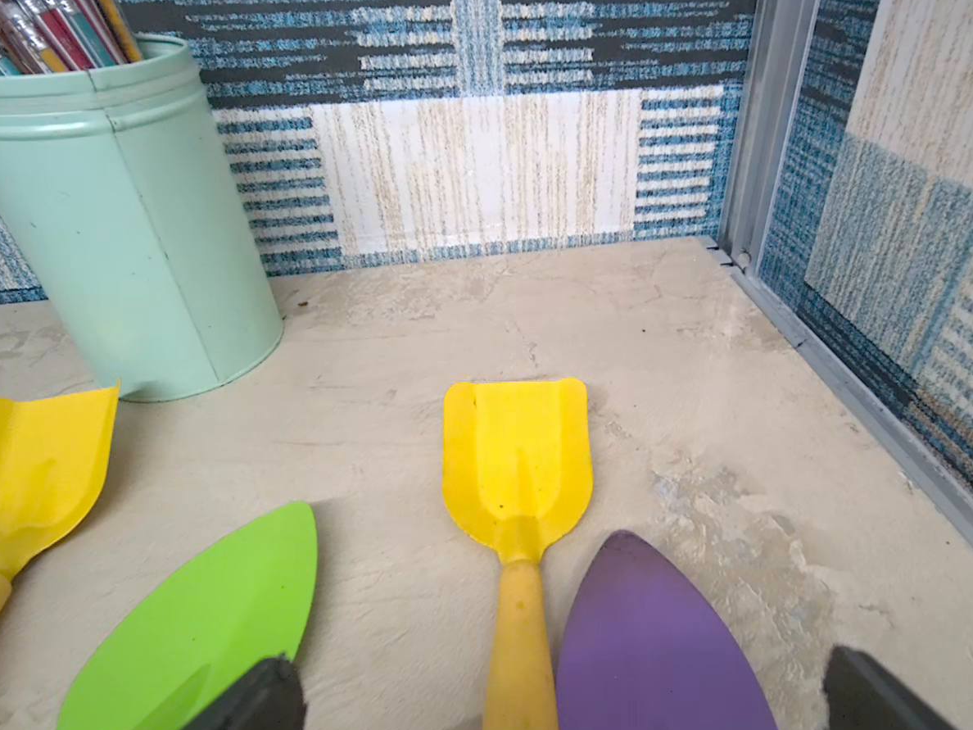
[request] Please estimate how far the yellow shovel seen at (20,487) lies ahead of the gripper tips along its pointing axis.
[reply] 6.0 inches
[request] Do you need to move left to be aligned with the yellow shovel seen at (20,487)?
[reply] yes
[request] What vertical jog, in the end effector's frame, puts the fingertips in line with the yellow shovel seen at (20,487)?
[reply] 3.0 inches down
